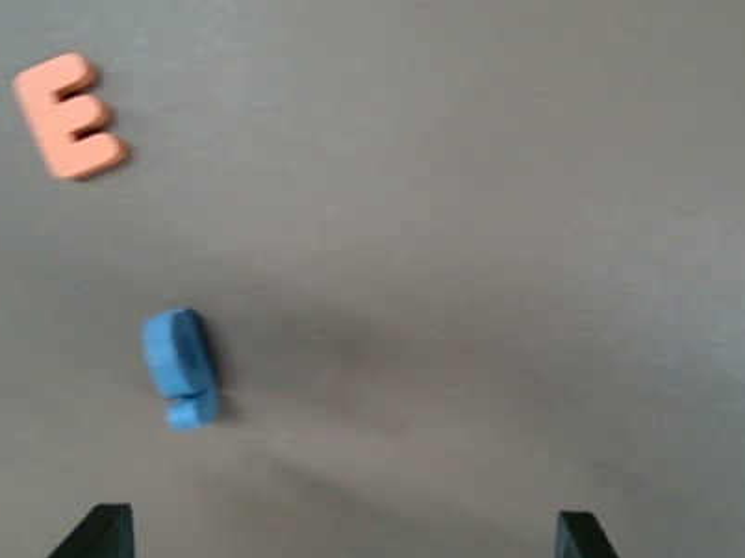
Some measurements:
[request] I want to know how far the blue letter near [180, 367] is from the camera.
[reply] 7.9 in
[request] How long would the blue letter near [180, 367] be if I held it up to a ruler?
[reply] 1.3 in
